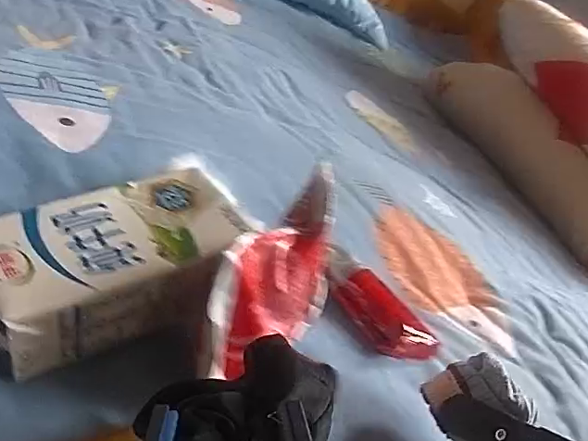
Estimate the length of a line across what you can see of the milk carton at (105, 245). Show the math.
True size ≈ 6.3 cm
Opposite edges: (88, 192), (136, 337)
Size in pixels = √((136 − 88)² + (337 − 192)²) = 153 px
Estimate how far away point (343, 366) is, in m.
0.299
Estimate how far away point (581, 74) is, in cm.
77.4
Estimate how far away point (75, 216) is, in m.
0.221
